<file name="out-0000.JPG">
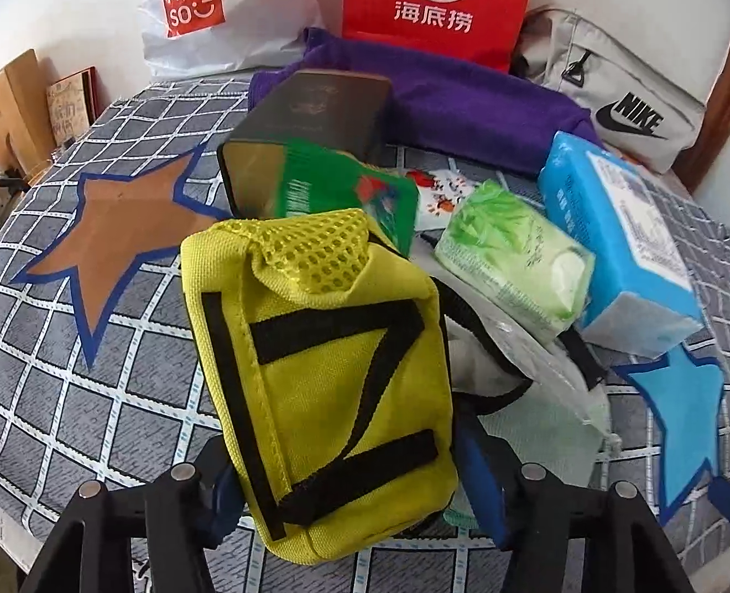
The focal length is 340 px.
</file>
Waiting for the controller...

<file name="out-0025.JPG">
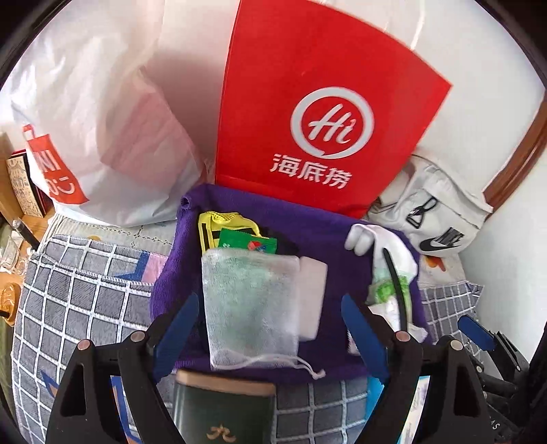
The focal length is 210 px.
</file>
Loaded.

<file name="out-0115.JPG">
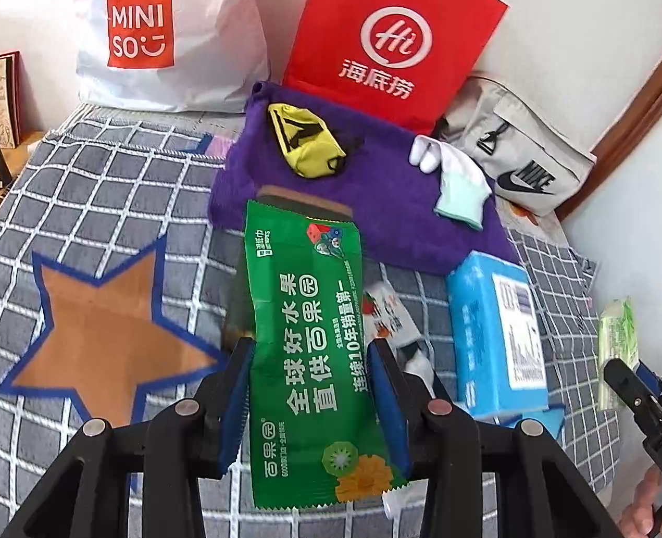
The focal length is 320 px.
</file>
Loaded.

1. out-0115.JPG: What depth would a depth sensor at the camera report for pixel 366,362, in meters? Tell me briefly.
0.113m, roughly.
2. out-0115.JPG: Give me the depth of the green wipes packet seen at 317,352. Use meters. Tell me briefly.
Approximately 0.112m.
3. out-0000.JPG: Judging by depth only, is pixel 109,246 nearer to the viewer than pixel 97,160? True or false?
True
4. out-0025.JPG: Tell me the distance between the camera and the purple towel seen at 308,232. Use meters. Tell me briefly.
Depth: 0.289m.
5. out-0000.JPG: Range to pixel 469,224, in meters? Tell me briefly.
It's about 0.155m away.
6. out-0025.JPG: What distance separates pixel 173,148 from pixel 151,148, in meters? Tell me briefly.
Close to 0.032m.
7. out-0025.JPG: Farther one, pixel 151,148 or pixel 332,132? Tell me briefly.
The farther one is pixel 332,132.
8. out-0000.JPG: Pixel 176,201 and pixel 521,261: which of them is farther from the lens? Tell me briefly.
It's pixel 176,201.
